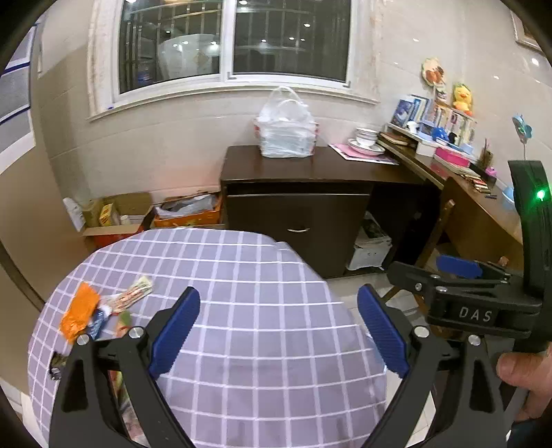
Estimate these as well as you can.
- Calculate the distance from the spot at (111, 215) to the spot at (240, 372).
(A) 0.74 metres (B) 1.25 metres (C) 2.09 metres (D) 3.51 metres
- B
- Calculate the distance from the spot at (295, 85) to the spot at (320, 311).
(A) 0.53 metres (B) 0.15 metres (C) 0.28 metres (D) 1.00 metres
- D
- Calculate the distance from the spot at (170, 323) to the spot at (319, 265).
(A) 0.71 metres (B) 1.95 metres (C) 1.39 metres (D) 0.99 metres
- D
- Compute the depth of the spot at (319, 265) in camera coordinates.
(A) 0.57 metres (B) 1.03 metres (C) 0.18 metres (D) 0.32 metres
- B
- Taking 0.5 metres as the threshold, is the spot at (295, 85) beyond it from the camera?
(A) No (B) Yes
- B
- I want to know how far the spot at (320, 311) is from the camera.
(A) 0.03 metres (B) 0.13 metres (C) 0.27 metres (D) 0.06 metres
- C
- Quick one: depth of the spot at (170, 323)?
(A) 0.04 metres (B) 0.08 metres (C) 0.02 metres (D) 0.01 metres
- B
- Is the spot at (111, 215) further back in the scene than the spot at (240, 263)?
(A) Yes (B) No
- A
